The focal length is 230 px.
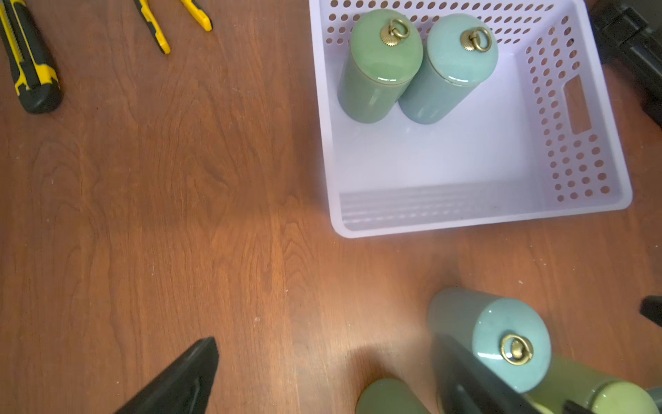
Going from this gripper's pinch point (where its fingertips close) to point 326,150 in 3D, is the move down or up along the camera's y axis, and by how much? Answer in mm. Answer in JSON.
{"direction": "up", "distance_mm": 106}

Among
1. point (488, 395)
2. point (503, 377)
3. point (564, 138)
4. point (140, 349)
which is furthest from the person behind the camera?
point (564, 138)

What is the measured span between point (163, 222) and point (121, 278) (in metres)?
0.072

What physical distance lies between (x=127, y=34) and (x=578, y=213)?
1.878 feet

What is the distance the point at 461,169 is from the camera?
32.5 cm

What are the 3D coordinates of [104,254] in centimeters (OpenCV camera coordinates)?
(-25.4, 4.6, 26.5)

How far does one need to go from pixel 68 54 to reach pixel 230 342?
38.9cm

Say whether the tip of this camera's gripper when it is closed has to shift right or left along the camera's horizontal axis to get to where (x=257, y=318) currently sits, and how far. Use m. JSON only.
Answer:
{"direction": "left", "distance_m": 0.082}

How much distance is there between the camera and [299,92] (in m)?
0.315

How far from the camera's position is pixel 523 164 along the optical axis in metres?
0.335

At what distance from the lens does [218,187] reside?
288 millimetres

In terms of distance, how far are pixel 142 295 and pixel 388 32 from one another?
1.233 feet

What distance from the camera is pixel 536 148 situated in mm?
339

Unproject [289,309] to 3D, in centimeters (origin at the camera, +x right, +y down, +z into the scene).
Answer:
(-4.5, 11.1, 28.0)

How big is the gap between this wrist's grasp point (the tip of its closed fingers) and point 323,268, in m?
0.195

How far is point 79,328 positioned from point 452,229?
456 mm

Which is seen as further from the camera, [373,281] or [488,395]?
[373,281]

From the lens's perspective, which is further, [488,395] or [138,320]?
[138,320]

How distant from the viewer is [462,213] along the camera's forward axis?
12.50 inches

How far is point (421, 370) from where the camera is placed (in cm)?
28.8

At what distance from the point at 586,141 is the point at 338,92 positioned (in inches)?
12.43

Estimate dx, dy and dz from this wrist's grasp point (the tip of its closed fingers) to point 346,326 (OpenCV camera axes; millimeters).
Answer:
(24, 82, 189)

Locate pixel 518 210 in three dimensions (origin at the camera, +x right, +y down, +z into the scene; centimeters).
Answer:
(27.1, -0.1, 32.7)

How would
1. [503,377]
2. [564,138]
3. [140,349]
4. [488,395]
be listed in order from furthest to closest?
[564,138] > [140,349] > [503,377] > [488,395]

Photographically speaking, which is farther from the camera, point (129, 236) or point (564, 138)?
point (564, 138)

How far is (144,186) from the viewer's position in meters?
0.279

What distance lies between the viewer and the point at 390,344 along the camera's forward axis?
0.943 feet
